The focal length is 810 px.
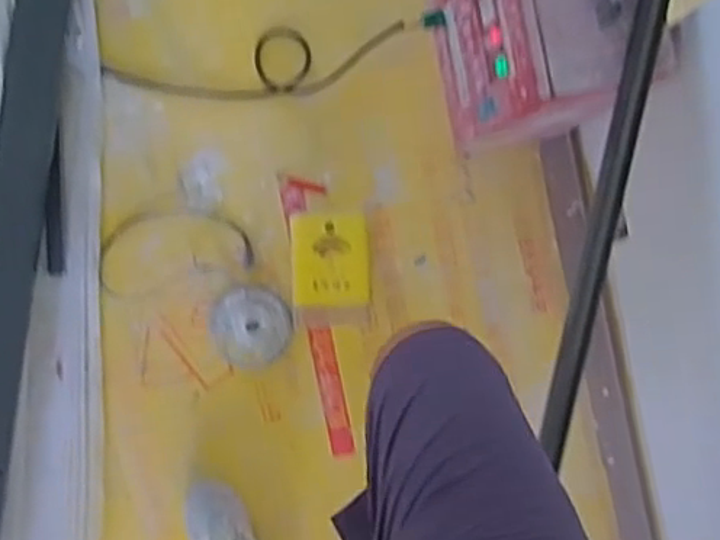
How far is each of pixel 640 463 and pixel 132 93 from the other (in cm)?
113.1

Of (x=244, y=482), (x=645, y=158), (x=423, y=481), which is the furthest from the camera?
(x=244, y=482)

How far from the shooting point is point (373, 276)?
1.535m

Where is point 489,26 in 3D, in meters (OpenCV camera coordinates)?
(0.189, -0.364, 1.298)

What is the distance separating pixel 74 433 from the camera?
1.377 meters

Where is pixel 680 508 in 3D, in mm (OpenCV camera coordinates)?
(517, 396, 1390)

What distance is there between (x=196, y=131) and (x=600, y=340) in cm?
82.9

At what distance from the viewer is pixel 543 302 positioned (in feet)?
5.080

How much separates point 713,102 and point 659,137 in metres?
0.153

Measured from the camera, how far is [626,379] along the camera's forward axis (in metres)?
1.529

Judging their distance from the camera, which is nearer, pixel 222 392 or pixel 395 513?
pixel 395 513

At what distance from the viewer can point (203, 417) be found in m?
1.444

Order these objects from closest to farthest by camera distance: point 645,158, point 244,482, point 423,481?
point 423,481 → point 645,158 → point 244,482

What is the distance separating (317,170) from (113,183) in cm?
36.7

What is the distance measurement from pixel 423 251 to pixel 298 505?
0.516 m

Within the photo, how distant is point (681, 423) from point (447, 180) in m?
0.564

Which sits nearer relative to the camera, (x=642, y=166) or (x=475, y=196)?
(x=642, y=166)

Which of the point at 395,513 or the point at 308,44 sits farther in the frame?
the point at 308,44

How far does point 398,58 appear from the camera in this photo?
1.475 metres

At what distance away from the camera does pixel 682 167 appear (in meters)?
1.252

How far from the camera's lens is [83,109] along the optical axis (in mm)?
1402

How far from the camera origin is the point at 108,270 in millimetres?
1416

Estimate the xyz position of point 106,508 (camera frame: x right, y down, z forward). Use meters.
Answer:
(-0.455, 0.429, 1.387)
